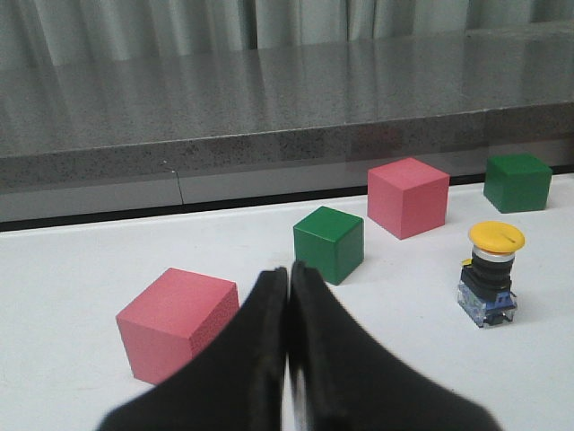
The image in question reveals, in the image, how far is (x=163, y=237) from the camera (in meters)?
0.504

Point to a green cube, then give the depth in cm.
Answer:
[329, 243], 38.8 cm

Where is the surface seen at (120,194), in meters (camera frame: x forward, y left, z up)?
(0.541, 0.203, 0.004)

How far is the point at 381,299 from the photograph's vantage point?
38.6 centimetres

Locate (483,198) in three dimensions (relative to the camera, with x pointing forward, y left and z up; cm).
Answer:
(52.4, -23.1, -0.2)

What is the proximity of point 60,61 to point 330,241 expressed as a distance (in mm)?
912

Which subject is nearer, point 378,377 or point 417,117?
point 378,377

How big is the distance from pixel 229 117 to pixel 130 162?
136 mm

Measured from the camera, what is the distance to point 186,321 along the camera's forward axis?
29.5 centimetres

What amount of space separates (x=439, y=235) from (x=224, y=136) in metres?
0.260

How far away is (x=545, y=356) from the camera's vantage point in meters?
0.320

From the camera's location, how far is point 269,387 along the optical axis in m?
0.063

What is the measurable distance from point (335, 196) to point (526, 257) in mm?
225

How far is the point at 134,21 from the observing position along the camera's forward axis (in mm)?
1016

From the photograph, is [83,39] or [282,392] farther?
[83,39]

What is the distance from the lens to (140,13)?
101.8cm

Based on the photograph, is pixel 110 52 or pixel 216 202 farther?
pixel 110 52

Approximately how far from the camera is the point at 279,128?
0.515 metres

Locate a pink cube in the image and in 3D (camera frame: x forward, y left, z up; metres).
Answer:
[178,321], at (0.295, 0.073, -0.083)
